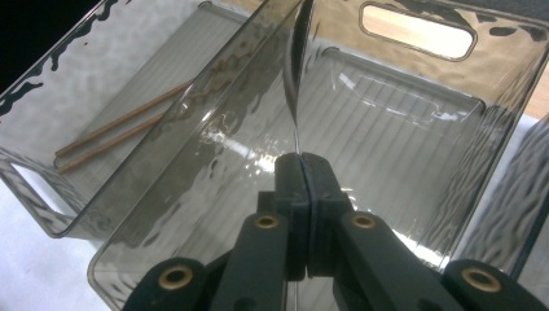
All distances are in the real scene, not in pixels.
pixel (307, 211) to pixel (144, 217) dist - 13.3 centimetres
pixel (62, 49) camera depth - 25.2 centimetres
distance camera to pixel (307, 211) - 7.9 centimetres
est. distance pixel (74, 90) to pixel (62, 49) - 4.0 centimetres
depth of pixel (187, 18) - 34.0 centimetres
